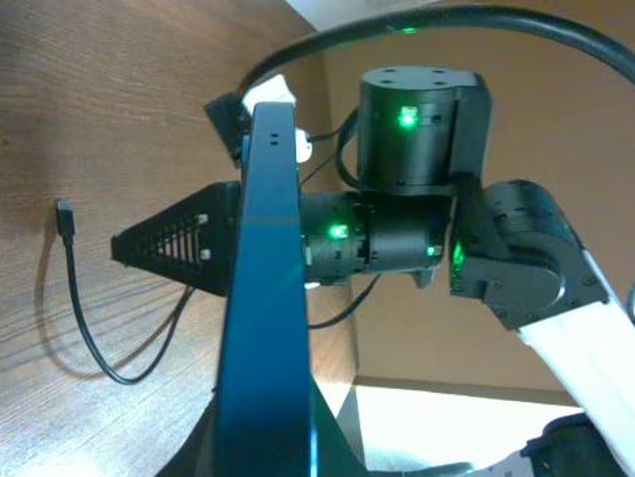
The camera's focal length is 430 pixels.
Operator: How far back from the lens is point <268, 275>? Use centimetres. Tell me briefly.
Robot: Around 8.6 cm.
Operator: Roughly how far is point <603, 245> from point <268, 275> in the actual scene? Use centimetres. Tell me briefly.
Robot: Around 95.7 cm, point to point.
Operator: Which has the larger distance to the camera, point <603, 245> or point <30, 340>? Answer in a sentence.
Robot: Point <603, 245>, it's more distant.
Operator: How far away does point <244, 401> sit from the point where this was shot? Use centimetres. Tell me briefly.
Robot: 6.8 cm.
Operator: Compute the depth of point <211, 94> in camera coordinates. Use centimetres. Answer in a sentence.
Robot: That's 49.9 cm.
Operator: Depth of point <51, 368> from the viewer? Use centimetres. Tell me briefly.
Robot: Looks like 27.4 cm.
Operator: Depth estimate for point <283, 321>, please. Use centimetres. Tell me briefly.
Robot: Estimated at 7.9 cm.
Operator: Roughly how far is point <244, 401> from point <283, 321> in the actual scene? Use centimetres. Tell me briefly.
Robot: About 1.6 cm apart.
